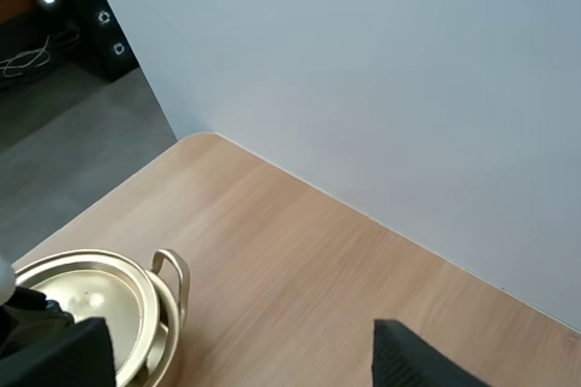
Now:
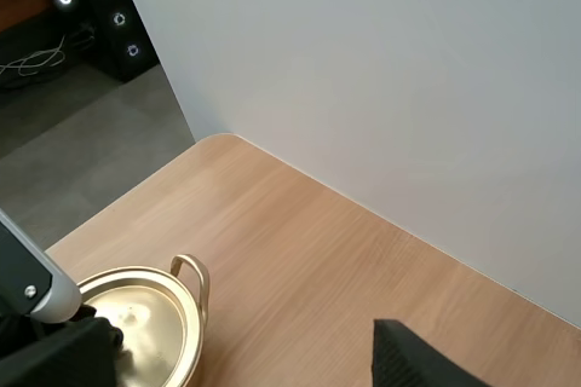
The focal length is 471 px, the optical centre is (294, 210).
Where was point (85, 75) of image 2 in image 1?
[71, 75]
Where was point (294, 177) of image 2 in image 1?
[277, 175]
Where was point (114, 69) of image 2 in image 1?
[100, 68]
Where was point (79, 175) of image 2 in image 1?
[66, 177]
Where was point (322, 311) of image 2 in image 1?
[306, 314]
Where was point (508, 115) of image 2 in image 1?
[491, 107]
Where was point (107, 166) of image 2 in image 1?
[95, 167]
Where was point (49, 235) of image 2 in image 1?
[35, 239]
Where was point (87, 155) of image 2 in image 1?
[75, 156]
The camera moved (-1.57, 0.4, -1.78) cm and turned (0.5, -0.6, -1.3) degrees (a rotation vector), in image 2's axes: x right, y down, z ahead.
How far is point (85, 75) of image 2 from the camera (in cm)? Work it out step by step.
In image 1: (71, 75)
Lens distortion: small
Without the rotation = (71, 75) rotated by (-0.5, 0.6, 1.3) degrees = (81, 75)
Shift in x = 81 - 85 = -4 px, too small to triangulate
Depth ≈ 253.7 cm
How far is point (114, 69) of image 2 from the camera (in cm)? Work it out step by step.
In image 1: (100, 68)
Lens distortion: small
Without the rotation = (100, 68) rotated by (-0.5, 0.6, 1.3) degrees = (109, 69)
Shift in x = 109 - 114 = -5 px, too small to triangulate
Depth ≈ 243.5 cm
